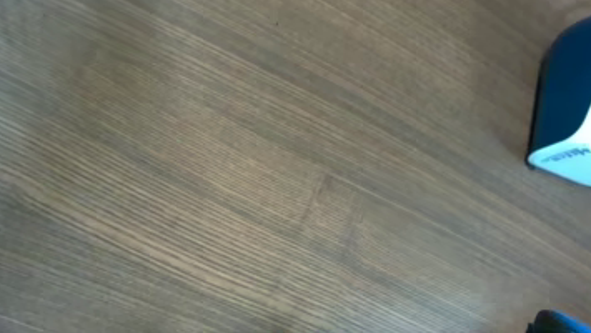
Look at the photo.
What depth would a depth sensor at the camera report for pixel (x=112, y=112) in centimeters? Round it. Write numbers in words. Thirty-one centimetres
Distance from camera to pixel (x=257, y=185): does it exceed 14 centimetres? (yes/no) Yes
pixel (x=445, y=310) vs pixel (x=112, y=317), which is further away Pixel (x=445, y=310)
